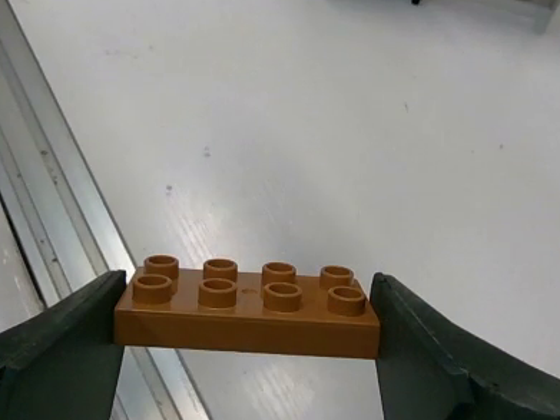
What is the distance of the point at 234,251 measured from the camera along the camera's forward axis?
391mm

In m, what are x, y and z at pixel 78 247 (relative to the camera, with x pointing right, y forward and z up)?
(-0.144, 0.397, -0.027)

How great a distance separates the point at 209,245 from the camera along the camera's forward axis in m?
0.394

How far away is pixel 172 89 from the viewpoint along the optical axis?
1.500 feet

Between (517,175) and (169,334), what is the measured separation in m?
0.358

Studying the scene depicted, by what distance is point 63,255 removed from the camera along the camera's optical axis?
1.292ft

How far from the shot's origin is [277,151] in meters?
0.429

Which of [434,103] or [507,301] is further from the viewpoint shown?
[434,103]

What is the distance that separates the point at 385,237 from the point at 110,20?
12.07 inches

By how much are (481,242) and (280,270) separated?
0.905 ft

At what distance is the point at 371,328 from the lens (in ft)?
0.432

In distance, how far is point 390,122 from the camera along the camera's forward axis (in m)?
0.441

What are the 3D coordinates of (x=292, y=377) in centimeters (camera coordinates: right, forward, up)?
(0.8, 35.2, -10.5)

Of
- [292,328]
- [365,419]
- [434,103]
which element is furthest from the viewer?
[434,103]

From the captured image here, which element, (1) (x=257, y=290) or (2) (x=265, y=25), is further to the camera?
(2) (x=265, y=25)

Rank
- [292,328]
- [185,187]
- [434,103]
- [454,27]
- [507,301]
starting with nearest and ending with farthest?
[292,328]
[507,301]
[185,187]
[434,103]
[454,27]

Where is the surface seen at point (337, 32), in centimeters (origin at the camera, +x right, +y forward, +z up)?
(4.9, 48.5, 15.3)

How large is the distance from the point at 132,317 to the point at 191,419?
240 millimetres

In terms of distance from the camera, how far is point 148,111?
0.448 m

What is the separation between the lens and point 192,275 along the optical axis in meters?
0.151

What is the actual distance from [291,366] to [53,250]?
187 mm

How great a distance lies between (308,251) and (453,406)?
12.27 inches
